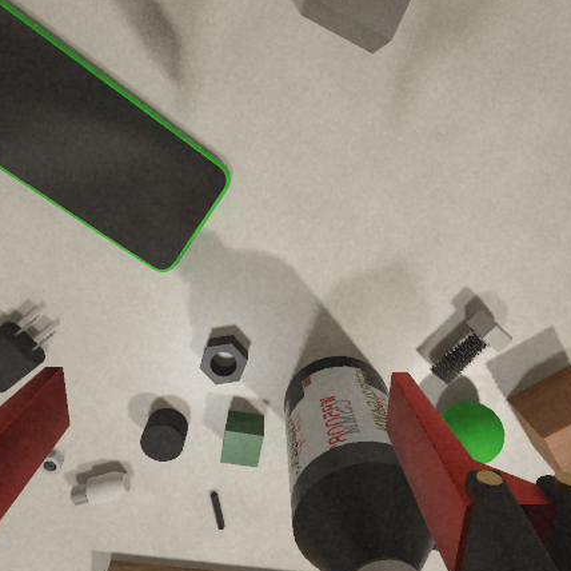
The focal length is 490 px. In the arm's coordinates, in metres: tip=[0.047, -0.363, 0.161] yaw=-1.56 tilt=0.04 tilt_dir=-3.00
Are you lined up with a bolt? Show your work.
Bolt: at (471, 347)
Going straight down, the gripper lands at: (246, 266)
Gap right in the image ≈ 0.135 m
Gap up in the image ≈ -0.042 m
Image right, in the arm's axes = (cos(yaw), sin(yaw)) = (cos(-1.56), sin(-1.56)) = (0.011, -1.000)
Image up, in the arm's axes = (-sin(yaw), cos(yaw)) = (1.000, 0.011)
Move = gap right × image right + gap up × image up = 0.135 × (0.011, -1.000) + (-0.042) × (1.000, 0.011) = (-0.041, -0.135) m
Target = tip + move = (0.047, -0.363) + (-0.041, -0.135) = (0.006, -0.498) m
Distance to move = √((-0.041)² + (-0.135)²) = 0.141 m
Lined up (within 0.02 m)? 0.141 ≥ 0.02, so no
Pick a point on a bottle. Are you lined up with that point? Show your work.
Bottle: at (356, 499)
Going straight down, the gripper lands at: (246, 266)
Gap right in the image ≈ 0.050 m
Gap up in the image ≈ -0.067 m
Image right, in the arm's axes = (cos(yaw), sin(yaw)) = (cos(-1.56), sin(-1.56)) = (0.011, -1.000)
Image up, in the arm's axes = (-sin(yaw), cos(yaw)) = (1.000, 0.011)
Move = gap right × image right + gap up × image up = 0.050 × (0.011, -1.000) + (-0.067) × (1.000, 0.011) = (-0.066, -0.051) m
Target = tip + move = (0.047, -0.363) + (-0.066, -0.051) = (-0.019, -0.414) m
Distance to move = √((-0.066)² + (-0.051)²) = 0.083 m
Lined up (within 0.02 m)? 0.083 ≥ 0.02, so no
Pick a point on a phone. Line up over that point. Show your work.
Phone: at (72, 134)
Going straight down, the gripper lands at: (246, 266)
Gap right in the image ≈ -0.089 m
Gap up in the image ≈ 0.070 m
Image right, in the arm's axes = (cos(yaw), sin(yaw)) = (cos(-1.56), sin(-1.56)) = (0.011, -1.000)
Image up, in the arm's axes = (-sin(yaw), cos(yaw)) = (1.000, 0.011)
Move = gap right × image right + gap up × image up = -0.089 × (0.011, -1.000) + 0.070 × (1.000, 0.011) = (0.069, 0.090) m
Target = tip + move = (0.047, -0.363) + (0.069, 0.090) = (0.116, -0.273) m
Distance to move = √(0.069² + 0.090²) = 0.113 m
Lined up before moving (within 0.02 m)? 0.113 ≥ 0.02, so no
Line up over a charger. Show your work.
Charger: at (6, 356)
Going straight down, the gripper lands at: (246, 266)
Gap right in the image ≈ -0.139 m
Gap up in the image ≈ -0.053 m
Image right, in the arm's axes = (cos(yaw), sin(yaw)) = (cos(-1.56), sin(-1.56)) = (0.011, -1.000)
Image up, in the arm's axes = (-sin(yaw), cos(yaw)) = (1.000, 0.011)
Move = gap right × image right + gap up × image up = -0.139 × (0.011, -1.000) + (-0.053) × (1.000, 0.011) = (-0.055, 0.138) m
Target = tip + move = (0.047, -0.363) + (-0.055, 0.138) = (-0.008, -0.225) m
Distance to move = √((-0.055)² + 0.138²) = 0.149 m
Lined up before moving (within 0.02 m)? 0.149 ≥ 0.02, so no
